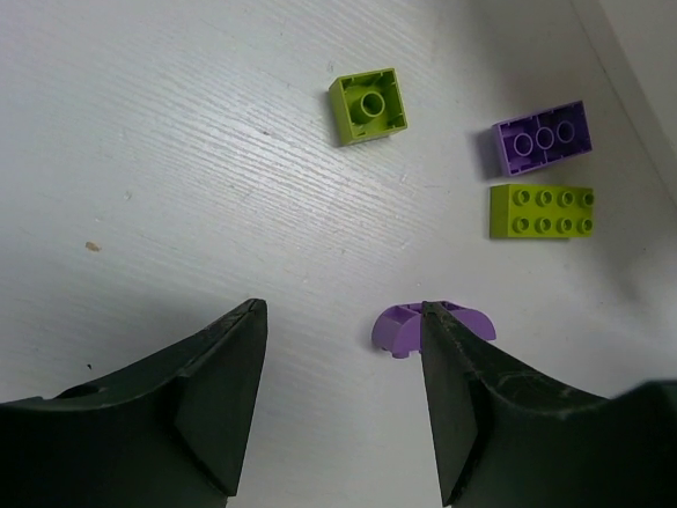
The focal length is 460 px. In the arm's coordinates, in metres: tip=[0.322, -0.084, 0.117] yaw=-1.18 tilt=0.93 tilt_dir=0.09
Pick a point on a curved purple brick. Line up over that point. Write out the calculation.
Curved purple brick: pixel (396, 331)
Spot straight below the gripper: (280, 288)
Offset right in the picture ≈ 0.055 m
Offset up in the picture ≈ -0.022 m
Picture right, in the arm's axes = (cos(yaw), sin(yaw)) = (cos(-1.18), sin(-1.18)) = (0.381, -0.925)
Picture up, in the arm's axes = (-sin(yaw), cos(yaw)) = (0.925, 0.381)
Move = offset right × picture right + offset up × picture up = 0.055 × (0.381, -0.925) + (-0.022) × (0.925, 0.381) = (0.001, -0.059) m
Goal = tip + move = (0.322, -0.084) + (0.001, -0.059) = (0.323, -0.143) m
Distance to move = √(0.001² + (-0.059)²) = 0.059 m
Already lined up (within 0.02 m)? 0.059 ≥ 0.02, so no
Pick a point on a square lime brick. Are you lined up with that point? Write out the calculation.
Square lime brick: pixel (365, 100)
Spot straight below the gripper: (280, 288)
Offset right in the picture ≈ 0.040 m
Offset up in the picture ≈ 0.100 m
Picture right, in the arm's axes = (cos(yaw), sin(yaw)) = (cos(-1.18), sin(-1.18)) = (0.381, -0.925)
Picture up, in the arm's axes = (-sin(yaw), cos(yaw)) = (0.925, 0.381)
Move = offset right × picture right + offset up × picture up = 0.040 × (0.381, -0.925) + 0.100 × (0.925, 0.381) = (0.108, 0.001) m
Goal = tip + move = (0.322, -0.084) + (0.108, 0.001) = (0.430, -0.083) m
Distance to move = √(0.108² + 0.001²) = 0.108 m
Lined up (within 0.02 m)? 0.108 ≥ 0.02, so no
